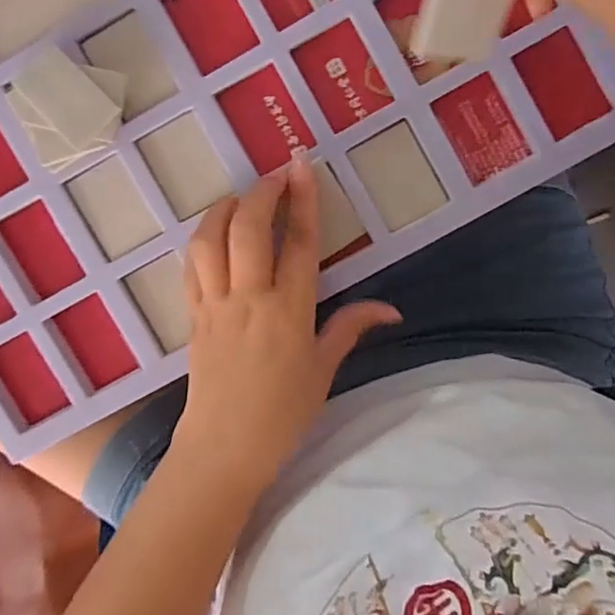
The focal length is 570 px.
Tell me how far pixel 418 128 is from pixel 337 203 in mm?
64

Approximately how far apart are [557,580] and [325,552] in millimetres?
113

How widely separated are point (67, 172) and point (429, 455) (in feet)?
0.813

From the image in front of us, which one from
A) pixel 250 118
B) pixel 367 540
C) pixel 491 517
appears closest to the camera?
pixel 491 517

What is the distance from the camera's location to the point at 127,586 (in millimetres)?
312

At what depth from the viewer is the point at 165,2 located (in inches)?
11.81

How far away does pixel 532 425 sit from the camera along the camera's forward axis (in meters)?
0.310

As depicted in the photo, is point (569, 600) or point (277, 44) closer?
point (569, 600)

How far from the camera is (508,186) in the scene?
0.314 meters

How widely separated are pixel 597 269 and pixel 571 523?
0.286 metres

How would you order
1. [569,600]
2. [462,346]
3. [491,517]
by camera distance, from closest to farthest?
[569,600], [491,517], [462,346]

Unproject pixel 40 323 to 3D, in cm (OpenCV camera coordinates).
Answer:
(-16.2, 0.5, 35.0)

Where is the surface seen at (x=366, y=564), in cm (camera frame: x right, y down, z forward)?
(2.5, 10.4, 27.2)

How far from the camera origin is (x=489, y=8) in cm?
22.9

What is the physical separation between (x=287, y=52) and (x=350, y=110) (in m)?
0.048

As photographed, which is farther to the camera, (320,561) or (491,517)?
(320,561)

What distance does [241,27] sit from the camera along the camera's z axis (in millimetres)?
302

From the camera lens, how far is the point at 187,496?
1.006 feet

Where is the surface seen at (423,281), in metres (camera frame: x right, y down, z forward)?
(0.086, -0.025, 0.435)

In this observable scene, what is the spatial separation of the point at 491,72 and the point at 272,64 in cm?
12.3

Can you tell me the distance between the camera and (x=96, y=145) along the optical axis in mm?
300

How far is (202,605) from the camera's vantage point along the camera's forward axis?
328 millimetres

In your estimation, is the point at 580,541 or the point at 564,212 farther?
the point at 564,212
